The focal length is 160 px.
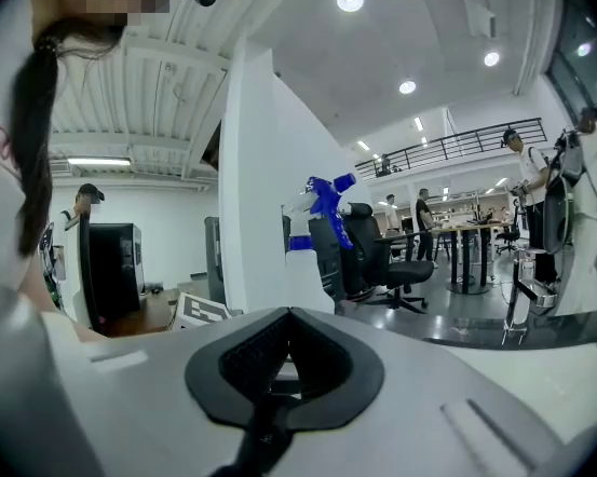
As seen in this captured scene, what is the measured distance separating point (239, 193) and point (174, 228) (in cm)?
368.6

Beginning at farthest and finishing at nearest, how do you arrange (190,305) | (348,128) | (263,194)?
1. (348,128)
2. (263,194)
3. (190,305)

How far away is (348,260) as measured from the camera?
1545mm

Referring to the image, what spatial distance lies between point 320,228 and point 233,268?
708 millimetres

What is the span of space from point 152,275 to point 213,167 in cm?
271.0

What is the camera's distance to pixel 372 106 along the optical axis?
4.57 meters

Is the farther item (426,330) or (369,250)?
(369,250)

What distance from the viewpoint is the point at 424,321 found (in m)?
0.32

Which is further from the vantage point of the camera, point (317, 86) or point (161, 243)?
point (317, 86)

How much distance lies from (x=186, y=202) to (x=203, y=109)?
2.60 meters

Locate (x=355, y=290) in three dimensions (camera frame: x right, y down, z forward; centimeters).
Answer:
(58.1, 53.3, 157.6)

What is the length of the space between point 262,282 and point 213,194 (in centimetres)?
395.9

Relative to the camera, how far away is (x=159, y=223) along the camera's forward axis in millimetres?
3020

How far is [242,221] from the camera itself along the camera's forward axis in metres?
0.65

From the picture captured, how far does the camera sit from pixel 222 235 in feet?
2.55

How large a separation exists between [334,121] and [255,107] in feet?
21.57

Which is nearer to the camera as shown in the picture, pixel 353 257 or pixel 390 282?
pixel 390 282

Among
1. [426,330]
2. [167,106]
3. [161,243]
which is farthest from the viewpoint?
[161,243]

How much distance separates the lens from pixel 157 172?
112.43 inches

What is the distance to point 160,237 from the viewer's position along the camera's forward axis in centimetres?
302.1

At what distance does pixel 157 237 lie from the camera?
297.5 centimetres

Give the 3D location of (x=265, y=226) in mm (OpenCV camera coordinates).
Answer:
(-153, -57, 731)

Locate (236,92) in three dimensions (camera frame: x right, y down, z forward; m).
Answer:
(-0.335, -0.805, 0.677)
